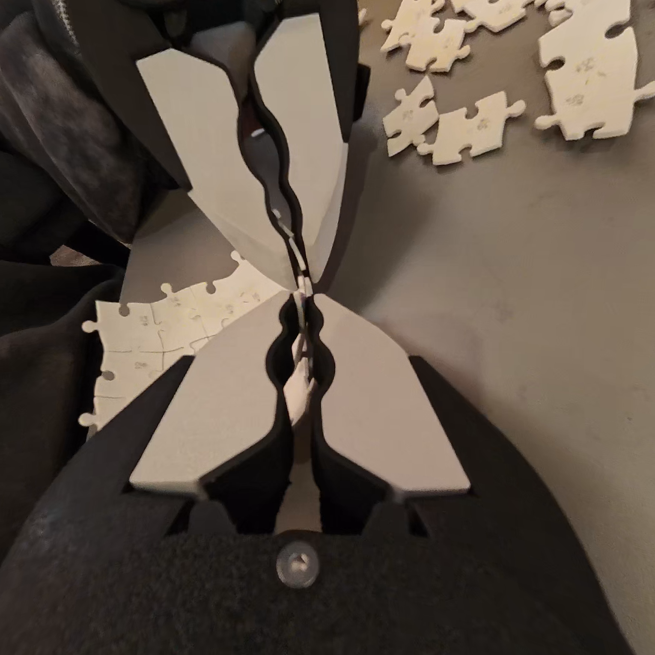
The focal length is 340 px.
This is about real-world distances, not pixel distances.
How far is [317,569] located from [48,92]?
281 mm

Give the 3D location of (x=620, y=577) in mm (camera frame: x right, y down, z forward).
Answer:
(75, 65, 96)

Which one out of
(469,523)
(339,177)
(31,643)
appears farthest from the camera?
(339,177)

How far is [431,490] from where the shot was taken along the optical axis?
0.065 meters

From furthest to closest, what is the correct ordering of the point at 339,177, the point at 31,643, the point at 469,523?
the point at 339,177 → the point at 469,523 → the point at 31,643

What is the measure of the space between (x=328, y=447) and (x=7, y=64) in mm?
281

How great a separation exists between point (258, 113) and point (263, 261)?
0.053 metres

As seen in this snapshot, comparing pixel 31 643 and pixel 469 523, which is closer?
pixel 31 643

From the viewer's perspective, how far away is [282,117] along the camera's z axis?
12.1 cm

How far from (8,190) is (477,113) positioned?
1.240ft

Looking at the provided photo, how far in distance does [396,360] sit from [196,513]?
0.060 m

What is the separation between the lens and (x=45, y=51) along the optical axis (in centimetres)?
18.1

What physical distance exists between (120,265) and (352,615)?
0.572 meters

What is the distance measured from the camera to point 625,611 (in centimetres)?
9.4

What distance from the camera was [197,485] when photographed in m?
0.061

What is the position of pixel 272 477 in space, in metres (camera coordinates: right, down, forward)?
(-0.012, 0.031, 0.071)

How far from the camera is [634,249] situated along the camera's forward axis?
116mm

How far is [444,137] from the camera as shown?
0.524 ft

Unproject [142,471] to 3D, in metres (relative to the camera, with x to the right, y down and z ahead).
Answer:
(-0.035, 0.027, 0.062)

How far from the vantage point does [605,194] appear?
0.124 metres

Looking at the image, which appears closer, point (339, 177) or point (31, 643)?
point (31, 643)

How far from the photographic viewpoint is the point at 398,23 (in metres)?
0.194

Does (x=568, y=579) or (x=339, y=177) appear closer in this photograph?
(x=568, y=579)
